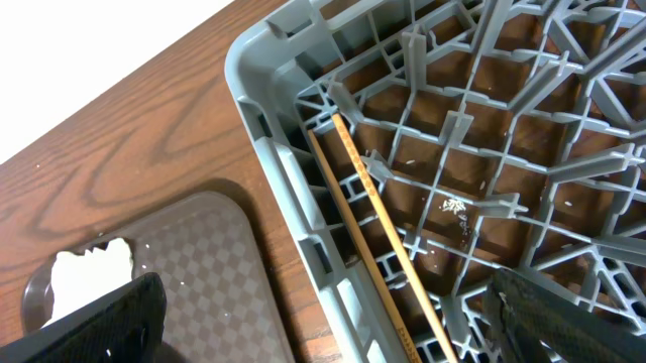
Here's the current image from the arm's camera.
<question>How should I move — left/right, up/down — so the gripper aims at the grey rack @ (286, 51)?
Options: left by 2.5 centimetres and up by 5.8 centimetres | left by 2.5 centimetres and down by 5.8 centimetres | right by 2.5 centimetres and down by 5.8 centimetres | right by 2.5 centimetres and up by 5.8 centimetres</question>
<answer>left by 2.5 centimetres and up by 5.8 centimetres</answer>
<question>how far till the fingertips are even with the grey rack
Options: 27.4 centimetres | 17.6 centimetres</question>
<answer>17.6 centimetres</answer>
